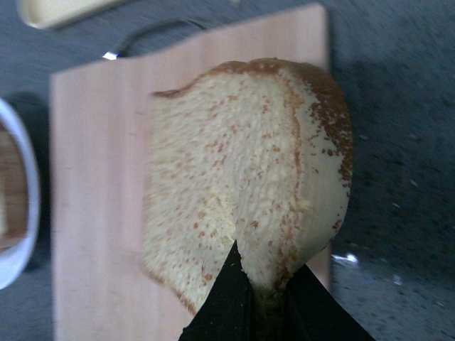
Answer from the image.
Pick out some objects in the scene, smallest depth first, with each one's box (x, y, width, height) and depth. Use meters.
- wooden cutting board: [51, 5, 277, 336]; 0.236 m
- white bowl: [0, 99, 41, 191]; 0.251 m

